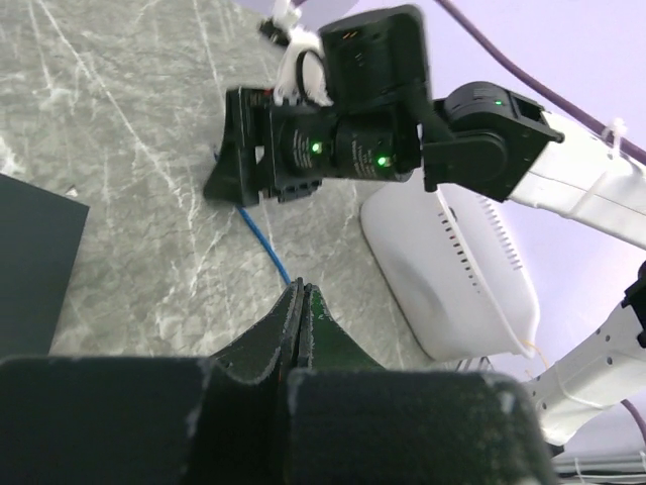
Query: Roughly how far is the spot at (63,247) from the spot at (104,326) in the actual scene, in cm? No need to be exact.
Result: Roughly 6cm.
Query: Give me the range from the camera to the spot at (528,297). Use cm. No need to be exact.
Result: Roughly 72cm.
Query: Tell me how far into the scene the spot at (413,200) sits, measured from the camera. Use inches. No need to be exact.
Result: Roughly 22in.
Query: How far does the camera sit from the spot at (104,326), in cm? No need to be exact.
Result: Roughly 29cm.
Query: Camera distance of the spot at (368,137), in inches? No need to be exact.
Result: Roughly 12in.
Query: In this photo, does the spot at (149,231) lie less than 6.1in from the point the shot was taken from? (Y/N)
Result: N.
